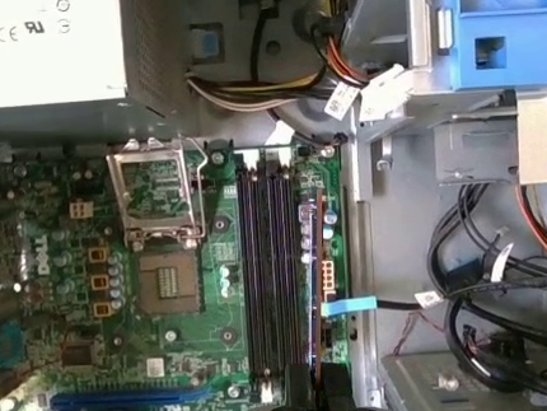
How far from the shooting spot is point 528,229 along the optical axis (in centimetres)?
34.2

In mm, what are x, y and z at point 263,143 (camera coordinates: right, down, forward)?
(-6, -41, 338)

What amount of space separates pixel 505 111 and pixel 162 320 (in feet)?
0.79

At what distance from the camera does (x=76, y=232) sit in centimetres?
33.5

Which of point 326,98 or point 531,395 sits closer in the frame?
point 531,395

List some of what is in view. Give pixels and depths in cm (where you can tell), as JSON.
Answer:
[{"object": "bare processor socket", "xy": [169, 283], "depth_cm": 33.4}, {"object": "ram", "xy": [313, 286]}]

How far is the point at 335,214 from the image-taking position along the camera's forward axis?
1.066ft

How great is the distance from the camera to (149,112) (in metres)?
0.23

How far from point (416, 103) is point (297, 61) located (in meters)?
0.15

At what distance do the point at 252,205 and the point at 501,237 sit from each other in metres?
0.17

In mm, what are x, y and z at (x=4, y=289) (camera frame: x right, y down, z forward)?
(-182, 57, 337)

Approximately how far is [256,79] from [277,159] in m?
0.06

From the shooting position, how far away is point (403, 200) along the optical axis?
0.34m

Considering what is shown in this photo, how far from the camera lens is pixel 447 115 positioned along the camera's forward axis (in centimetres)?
23.4

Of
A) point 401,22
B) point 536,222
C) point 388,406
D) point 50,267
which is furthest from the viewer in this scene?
point 50,267

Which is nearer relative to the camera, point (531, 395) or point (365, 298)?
point (531, 395)

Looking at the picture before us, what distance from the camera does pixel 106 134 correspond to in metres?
0.29

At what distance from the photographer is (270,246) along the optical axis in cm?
32.6
